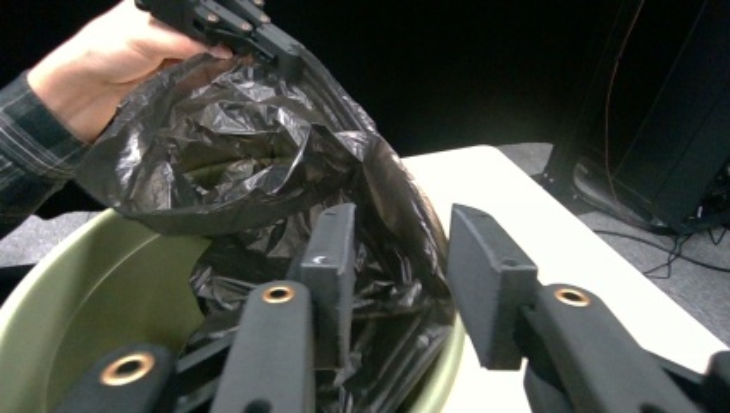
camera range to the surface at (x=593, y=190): 1.61 meters
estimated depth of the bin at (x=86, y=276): 0.21 meters
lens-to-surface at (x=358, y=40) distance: 1.12 meters
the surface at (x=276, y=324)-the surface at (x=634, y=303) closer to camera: The surface at (x=276, y=324)
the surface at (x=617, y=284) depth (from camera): 0.43 meters
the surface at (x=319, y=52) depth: 1.11 meters
